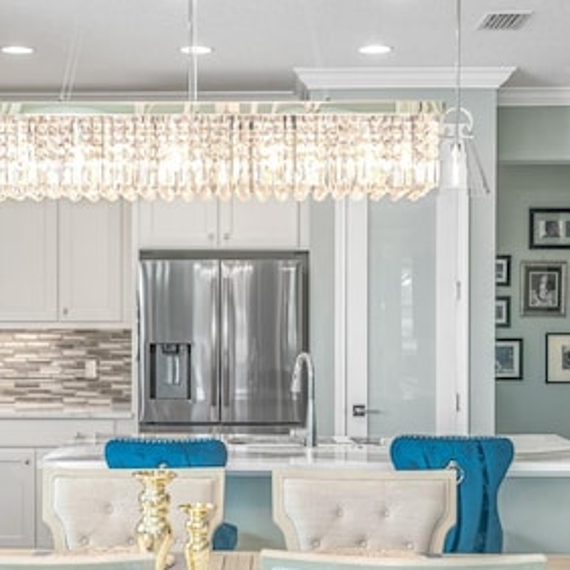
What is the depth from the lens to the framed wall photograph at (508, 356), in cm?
936.7
